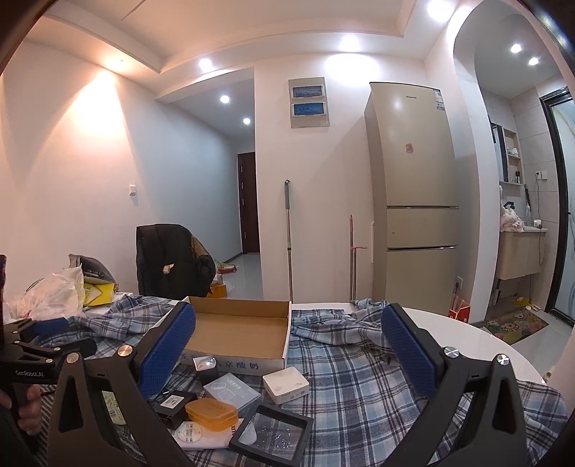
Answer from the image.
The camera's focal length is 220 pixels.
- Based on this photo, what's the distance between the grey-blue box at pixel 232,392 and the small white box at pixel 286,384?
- About 69mm.
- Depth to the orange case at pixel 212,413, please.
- About 170mm.
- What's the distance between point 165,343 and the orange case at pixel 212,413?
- About 172mm.
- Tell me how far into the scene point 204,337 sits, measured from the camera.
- About 370mm.
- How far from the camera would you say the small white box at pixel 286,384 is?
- About 236mm.
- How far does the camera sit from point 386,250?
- About 1251mm.
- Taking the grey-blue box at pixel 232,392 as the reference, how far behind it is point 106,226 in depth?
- About 1233mm.
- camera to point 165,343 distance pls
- About 74mm.
